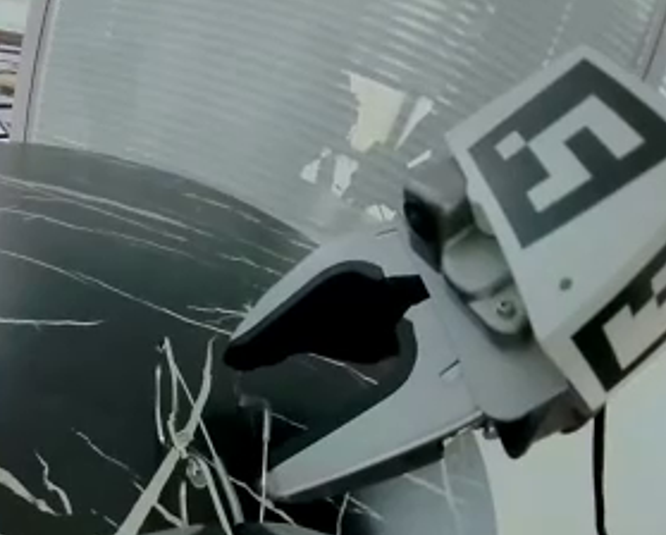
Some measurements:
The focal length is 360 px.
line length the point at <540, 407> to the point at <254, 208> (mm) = 552
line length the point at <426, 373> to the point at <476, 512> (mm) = 170
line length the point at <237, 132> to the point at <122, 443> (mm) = 604
